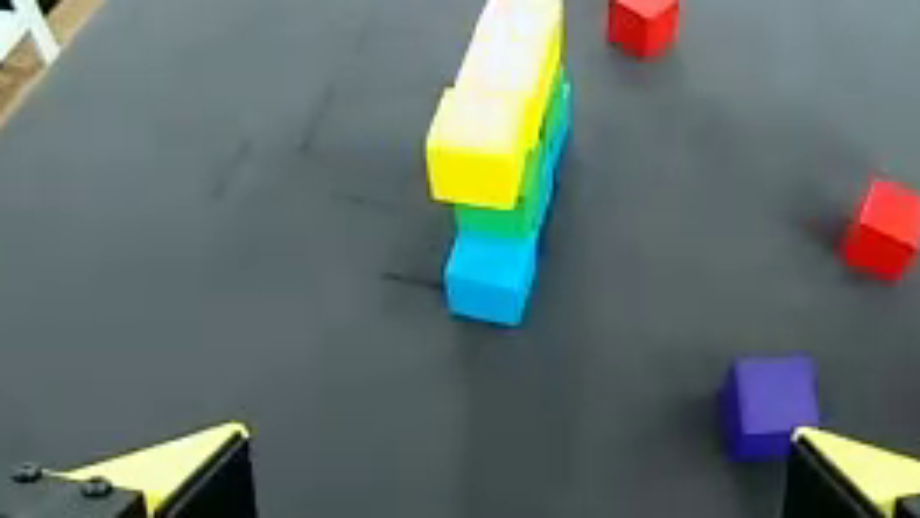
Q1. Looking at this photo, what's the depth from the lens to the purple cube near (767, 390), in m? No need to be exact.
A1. 0.25 meters

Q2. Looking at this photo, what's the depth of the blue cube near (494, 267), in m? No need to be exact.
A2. 0.29 meters

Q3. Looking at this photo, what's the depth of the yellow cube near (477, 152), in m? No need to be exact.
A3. 0.25 meters

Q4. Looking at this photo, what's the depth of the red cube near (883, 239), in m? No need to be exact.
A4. 0.30 meters

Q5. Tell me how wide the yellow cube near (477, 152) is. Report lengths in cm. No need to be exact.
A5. 3 centimeters

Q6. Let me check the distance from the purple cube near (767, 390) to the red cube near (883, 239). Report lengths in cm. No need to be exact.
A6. 10 centimeters

